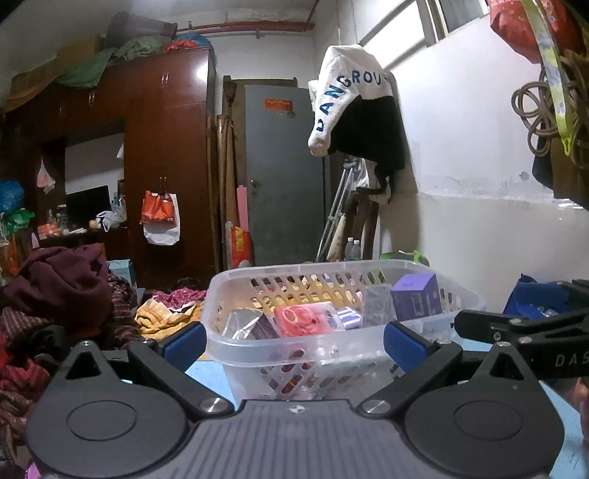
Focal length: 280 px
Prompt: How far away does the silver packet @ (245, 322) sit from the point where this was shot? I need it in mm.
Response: 217 mm

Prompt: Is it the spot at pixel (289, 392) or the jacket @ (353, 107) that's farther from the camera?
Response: the jacket @ (353, 107)

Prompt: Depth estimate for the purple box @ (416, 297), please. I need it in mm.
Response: 247 mm

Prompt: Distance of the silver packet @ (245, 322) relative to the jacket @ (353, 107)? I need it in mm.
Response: 1161 mm

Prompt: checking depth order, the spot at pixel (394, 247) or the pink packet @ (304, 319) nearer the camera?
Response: the pink packet @ (304, 319)

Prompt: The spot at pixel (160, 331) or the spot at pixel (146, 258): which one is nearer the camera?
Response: the spot at pixel (160, 331)

